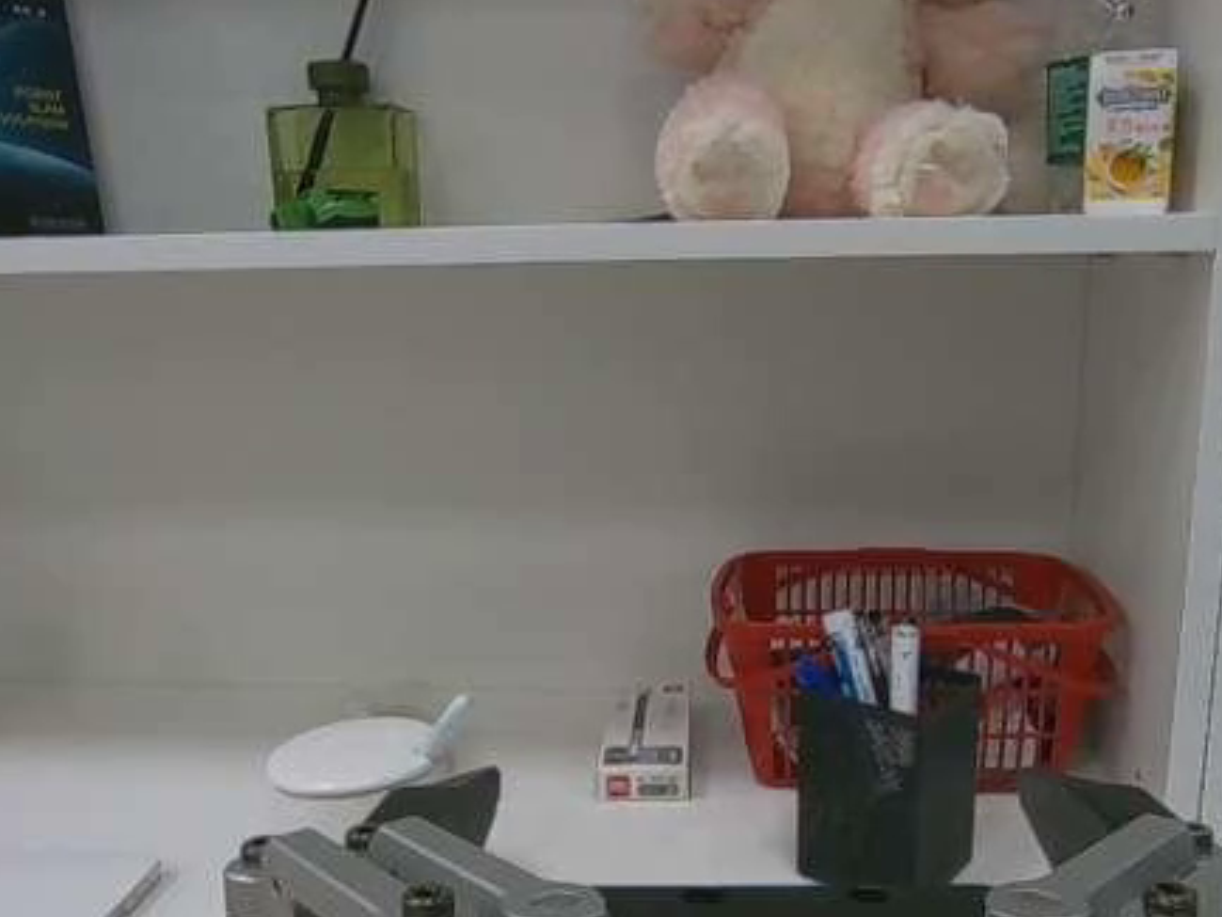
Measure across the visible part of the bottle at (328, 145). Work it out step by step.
Actual size ≈ 9.8 cm
Opposite edges: (272, 149), (416, 140)
Size in the image = √((416 − 272)² + (149 − 140)²) = 144 px
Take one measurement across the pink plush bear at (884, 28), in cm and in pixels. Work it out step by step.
Actual size ≈ 22.3 cm
Opposite edges: (653, 32), (1034, 26)
Size in the image = √((1034 − 653)² + (32 − 26)²) = 381 px
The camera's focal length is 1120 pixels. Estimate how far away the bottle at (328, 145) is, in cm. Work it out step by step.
Distance = focal length × actual size ÷ size in the image = 1120 × 9.8 ÷ 144 = 76.2 cm
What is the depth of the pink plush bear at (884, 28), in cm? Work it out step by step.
Distance = focal length × actual size ÷ size in the image = 1120 × 22.3 ÷ 381 = 65.6 cm
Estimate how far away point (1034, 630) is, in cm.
64.8
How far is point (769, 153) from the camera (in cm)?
57.2
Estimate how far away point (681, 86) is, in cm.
76.0
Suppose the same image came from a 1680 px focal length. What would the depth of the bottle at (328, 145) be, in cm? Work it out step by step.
Distance = focal length × actual size ÷ size in the image = 1680 × 9.8 ÷ 144 = 114.3 cm
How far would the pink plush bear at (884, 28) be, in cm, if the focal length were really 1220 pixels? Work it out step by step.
Distance = focal length × actual size ÷ size in the image = 1220 × 22.3 ÷ 381 = 71.4 cm
